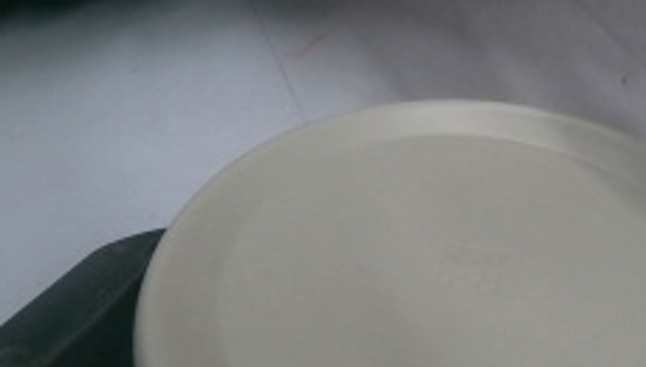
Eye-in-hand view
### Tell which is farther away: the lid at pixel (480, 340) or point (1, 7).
I'd go with point (1, 7).

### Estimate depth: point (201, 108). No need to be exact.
Looks like 18 cm.

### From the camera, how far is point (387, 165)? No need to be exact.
8 cm or so.

